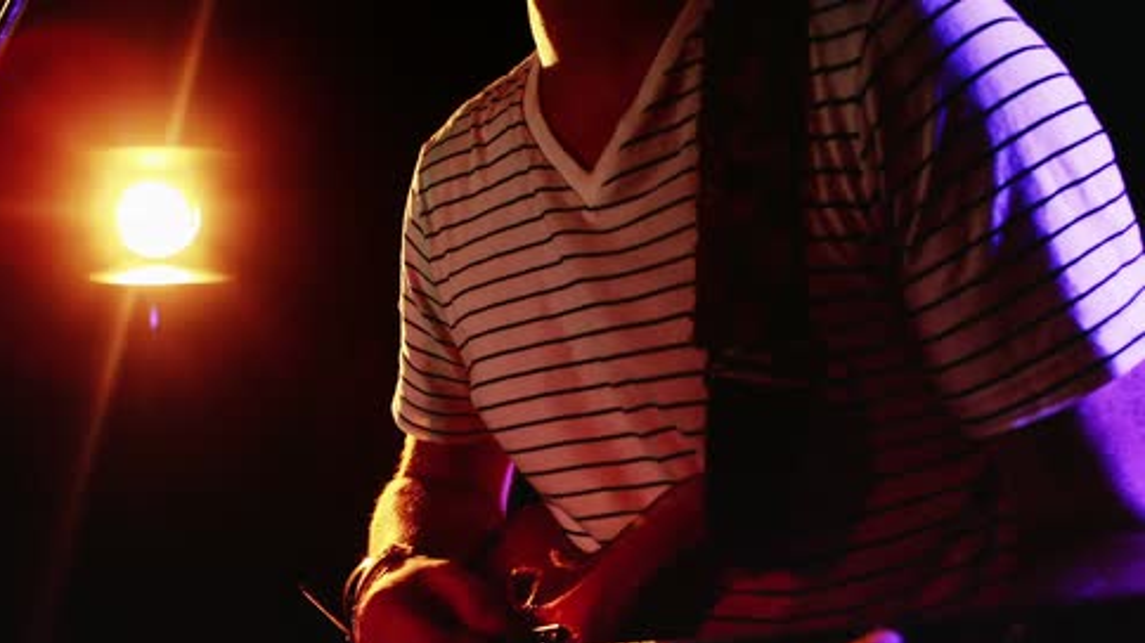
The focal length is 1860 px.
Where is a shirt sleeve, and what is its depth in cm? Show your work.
Location: (429, 341)
Edge pixels: (419, 157), (441, 440)
Apparent size = sqrt((441 - 419)**2 + (440 - 157)**2) = 284 px
True size ~ 22.2 cm
Distance = focal length * true size / apparent size = 1860 * 22.2 / 284 = 145.4 cm
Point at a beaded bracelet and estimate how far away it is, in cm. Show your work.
Location: (370, 575)
Edge pixels: (341, 606), (400, 542)
Apparent size = sqrt((400 - 341)**2 + (606 - 542)**2) = 87 px
True size ~ 6.4 cm
Distance = focal length * true size / apparent size = 1860 * 6.4 / 87 = 136.8 cm
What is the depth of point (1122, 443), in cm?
104.8
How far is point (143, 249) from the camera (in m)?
1.91
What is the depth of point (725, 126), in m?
1.16
